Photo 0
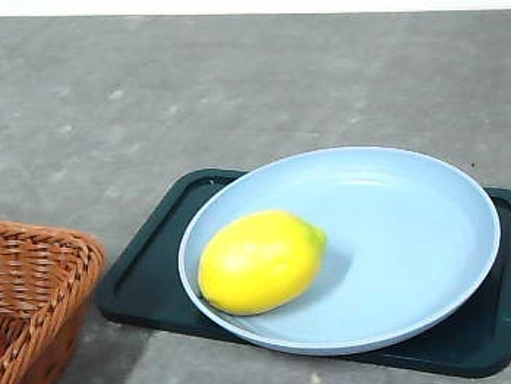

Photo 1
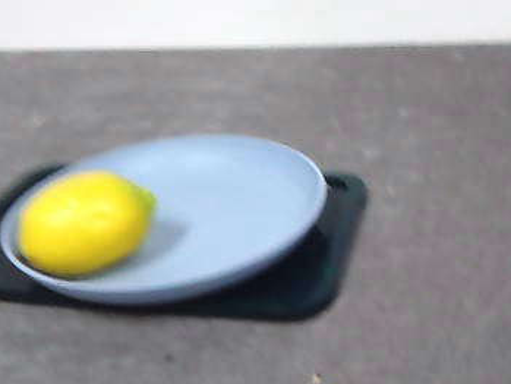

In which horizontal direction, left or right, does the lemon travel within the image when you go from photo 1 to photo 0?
right
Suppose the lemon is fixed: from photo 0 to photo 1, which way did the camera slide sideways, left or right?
right
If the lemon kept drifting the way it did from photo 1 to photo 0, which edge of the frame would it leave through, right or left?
right
